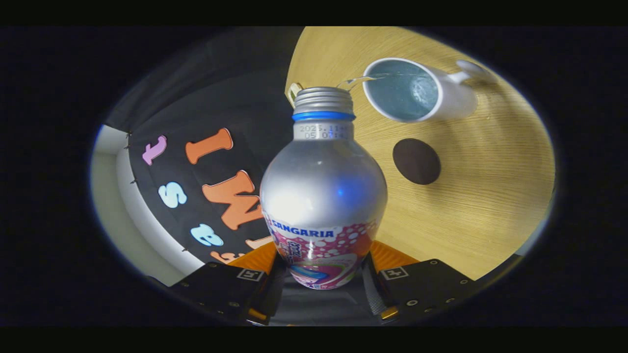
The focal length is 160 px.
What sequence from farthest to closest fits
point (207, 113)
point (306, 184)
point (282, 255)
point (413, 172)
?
point (207, 113) → point (413, 172) → point (282, 255) → point (306, 184)

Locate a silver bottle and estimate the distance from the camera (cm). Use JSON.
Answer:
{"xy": [324, 196], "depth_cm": 6.5}

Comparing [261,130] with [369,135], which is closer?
[369,135]

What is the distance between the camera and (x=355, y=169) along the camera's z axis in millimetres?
70

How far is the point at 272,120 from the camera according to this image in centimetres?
64.3

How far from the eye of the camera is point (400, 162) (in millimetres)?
229

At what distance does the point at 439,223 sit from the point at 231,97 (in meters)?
0.852

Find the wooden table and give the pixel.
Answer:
(491,205)

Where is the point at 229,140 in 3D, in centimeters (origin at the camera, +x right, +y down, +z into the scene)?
(-37.9, -21.2, 60.3)

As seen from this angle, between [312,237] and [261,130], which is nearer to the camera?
[312,237]

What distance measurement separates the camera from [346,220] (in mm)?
69

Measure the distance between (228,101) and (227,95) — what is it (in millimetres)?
41

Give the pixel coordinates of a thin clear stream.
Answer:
(365, 79)

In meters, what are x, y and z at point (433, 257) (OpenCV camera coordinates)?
(0.227, 0.167, 0.220)

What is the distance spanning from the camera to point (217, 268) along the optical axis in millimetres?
71

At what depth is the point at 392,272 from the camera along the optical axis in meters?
0.071

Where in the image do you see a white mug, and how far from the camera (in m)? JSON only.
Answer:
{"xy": [417, 91], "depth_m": 0.126}

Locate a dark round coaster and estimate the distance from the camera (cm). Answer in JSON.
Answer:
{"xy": [417, 161], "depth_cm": 19.3}

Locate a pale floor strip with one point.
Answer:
[115,196]

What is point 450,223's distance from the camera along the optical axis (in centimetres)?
16.7

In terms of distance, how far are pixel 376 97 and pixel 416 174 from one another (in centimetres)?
14.8

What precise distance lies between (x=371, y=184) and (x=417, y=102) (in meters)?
0.151

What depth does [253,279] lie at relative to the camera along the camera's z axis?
0.222ft
